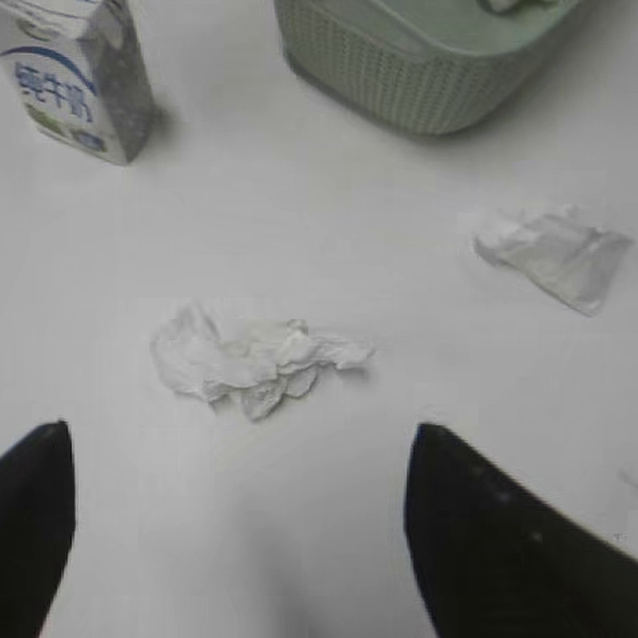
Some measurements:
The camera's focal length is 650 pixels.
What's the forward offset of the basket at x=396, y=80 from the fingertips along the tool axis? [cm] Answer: Still 22.7 centimeters.
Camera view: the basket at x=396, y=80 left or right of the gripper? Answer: Right, judging by the image.
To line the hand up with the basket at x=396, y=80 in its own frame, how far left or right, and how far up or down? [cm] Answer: It's 7.8 centimeters to the right and 5.7 centimeters up.
